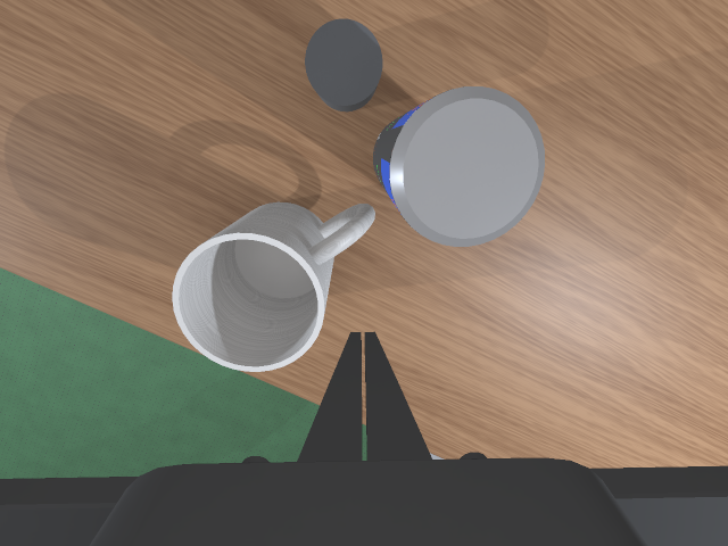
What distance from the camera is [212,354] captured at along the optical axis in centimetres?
19.2

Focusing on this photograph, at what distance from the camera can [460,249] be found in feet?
0.907

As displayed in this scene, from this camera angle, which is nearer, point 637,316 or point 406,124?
point 406,124

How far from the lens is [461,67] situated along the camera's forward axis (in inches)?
9.42

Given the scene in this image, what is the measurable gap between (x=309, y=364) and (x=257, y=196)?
133 millimetres

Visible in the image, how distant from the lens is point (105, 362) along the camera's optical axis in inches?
44.56

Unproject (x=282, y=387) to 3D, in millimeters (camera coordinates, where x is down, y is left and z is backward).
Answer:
(91, 65, -309)

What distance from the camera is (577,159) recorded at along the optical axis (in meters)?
0.259

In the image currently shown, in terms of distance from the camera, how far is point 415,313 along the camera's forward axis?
0.291 metres

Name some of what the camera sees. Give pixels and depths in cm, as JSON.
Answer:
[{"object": "can", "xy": [462, 165], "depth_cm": 12.8}, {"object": "mug", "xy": [263, 284], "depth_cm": 27.7}, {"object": "cylinder", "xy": [344, 64], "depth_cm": 19.9}]

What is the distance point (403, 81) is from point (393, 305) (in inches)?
5.93

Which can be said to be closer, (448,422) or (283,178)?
(283,178)

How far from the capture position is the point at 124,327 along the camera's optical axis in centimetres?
109.8

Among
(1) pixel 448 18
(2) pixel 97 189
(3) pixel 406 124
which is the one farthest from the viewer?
(2) pixel 97 189

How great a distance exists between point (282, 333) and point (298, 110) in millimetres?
139

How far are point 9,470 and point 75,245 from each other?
150.4cm

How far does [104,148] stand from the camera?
0.249 m

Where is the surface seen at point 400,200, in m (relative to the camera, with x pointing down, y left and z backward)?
(-0.025, -0.013, -0.133)
